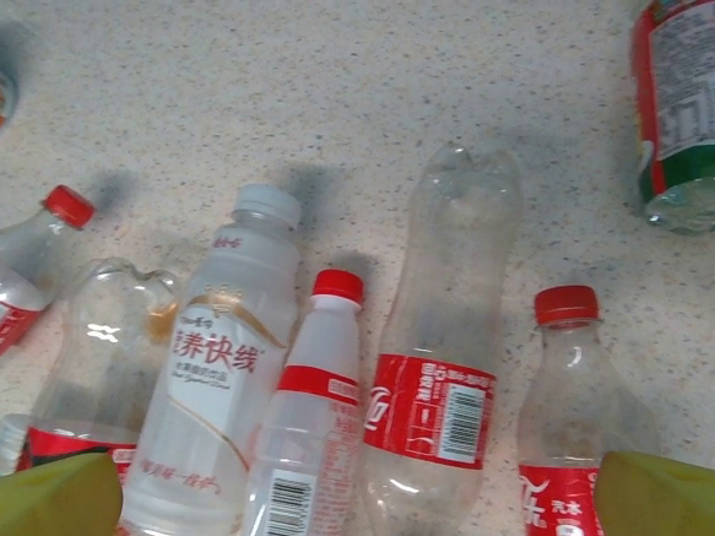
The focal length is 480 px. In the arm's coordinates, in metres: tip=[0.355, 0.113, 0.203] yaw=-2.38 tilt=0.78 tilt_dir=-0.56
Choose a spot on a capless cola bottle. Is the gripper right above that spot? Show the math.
Capless cola bottle: at (439, 393)
Going straight down, the gripper lands at: (425, 456)
Error right in the image ≈ 0.007 m
Error up in the image ≈ 0.028 m
Image right, in the arm's axes = (cos(yaw), sin(yaw)) = (cos(-2.38), sin(-2.38)) = (-0.724, -0.690)
Image up, in the arm's axes = (-sin(yaw), cos(yaw)) = (0.690, -0.724)
Move = error right × image right + error up × image up = 0.007 × (-0.724, -0.690) + 0.028 × (0.690, -0.724) = (0.014, -0.025) m
New position = tip + move = (0.355, 0.113) + (0.014, -0.025) = (0.369, 0.088) m
Length of the move = √(0.014² + (-0.025)²) = 0.029 m
Lined up (within 0.02 m)? 0.029 ≥ 0.02, so no
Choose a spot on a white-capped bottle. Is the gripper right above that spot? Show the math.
White-capped bottle: at (218, 405)
Going straight down, the gripper lands at: (425, 456)
Error right in the image ≈ -0.105 m
Error up in the image ≈ 0.025 m
Image right, in the arm's axes = (cos(yaw), sin(yaw)) = (cos(-2.38), sin(-2.38)) = (-0.724, -0.690)
Image up, in the arm's axes = (-sin(yaw), cos(yaw)) = (0.690, -0.724)
Move = error right × image right + error up × image up = -0.105 × (-0.724, -0.690) + 0.025 × (0.690, -0.724) = (0.093, 0.054) m
New position = tip + move = (0.355, 0.113) + (0.093, 0.054) = (0.448, 0.167) m
Length of the move = √(0.093² + 0.054²) = 0.108 m
Lined up (within 0.02 m)? 0.108 ≥ 0.02, so no
